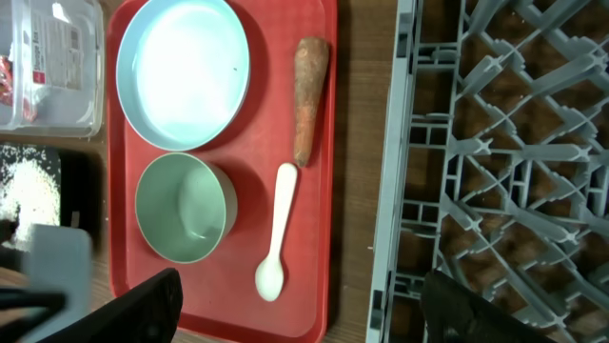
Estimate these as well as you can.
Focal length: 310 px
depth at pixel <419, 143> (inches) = 11.3
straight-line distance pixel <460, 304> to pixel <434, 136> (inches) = 9.2
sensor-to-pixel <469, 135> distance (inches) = 11.0
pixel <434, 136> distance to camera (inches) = 11.1
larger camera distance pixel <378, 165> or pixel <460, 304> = pixel <378, 165>
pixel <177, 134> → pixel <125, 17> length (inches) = 6.7
